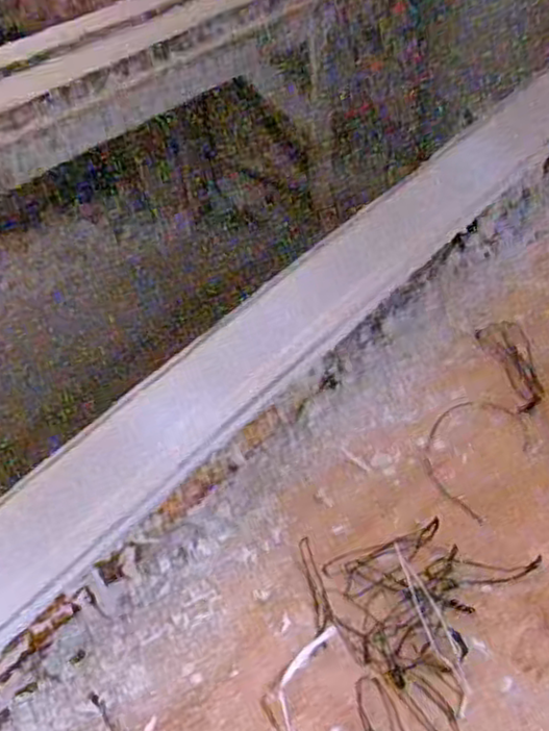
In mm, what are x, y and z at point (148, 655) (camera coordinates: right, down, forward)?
(-110, 253, 622)

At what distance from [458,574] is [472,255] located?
0.490m

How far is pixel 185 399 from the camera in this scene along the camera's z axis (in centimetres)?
75.3

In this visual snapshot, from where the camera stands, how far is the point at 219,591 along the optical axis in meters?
0.660

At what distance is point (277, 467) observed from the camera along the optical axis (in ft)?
2.495

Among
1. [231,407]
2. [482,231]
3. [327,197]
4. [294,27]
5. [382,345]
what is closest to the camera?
[231,407]

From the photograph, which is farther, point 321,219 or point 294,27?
point 321,219

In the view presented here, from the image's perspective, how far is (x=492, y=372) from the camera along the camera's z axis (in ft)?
2.729

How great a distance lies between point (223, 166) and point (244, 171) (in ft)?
0.232

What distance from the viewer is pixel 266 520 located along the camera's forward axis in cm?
71.4

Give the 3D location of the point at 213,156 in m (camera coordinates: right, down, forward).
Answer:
(-0.174, -0.607, 2.251)

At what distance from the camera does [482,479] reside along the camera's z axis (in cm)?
72.1

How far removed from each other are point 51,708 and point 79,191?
1922 millimetres

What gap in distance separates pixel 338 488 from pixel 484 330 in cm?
29.6

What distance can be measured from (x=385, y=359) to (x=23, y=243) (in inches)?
67.19

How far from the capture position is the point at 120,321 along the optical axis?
2.410 m

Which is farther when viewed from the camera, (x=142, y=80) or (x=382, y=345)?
(x=142, y=80)

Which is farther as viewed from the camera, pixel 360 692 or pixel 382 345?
pixel 382 345

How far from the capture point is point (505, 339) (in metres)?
0.867

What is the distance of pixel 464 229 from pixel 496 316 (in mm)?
151

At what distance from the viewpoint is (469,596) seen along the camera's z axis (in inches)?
24.66

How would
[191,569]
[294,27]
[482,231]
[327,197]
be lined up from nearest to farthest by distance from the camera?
[191,569], [482,231], [294,27], [327,197]

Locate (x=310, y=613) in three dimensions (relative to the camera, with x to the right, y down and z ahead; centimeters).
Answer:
(3.2, 22.3, 63.2)
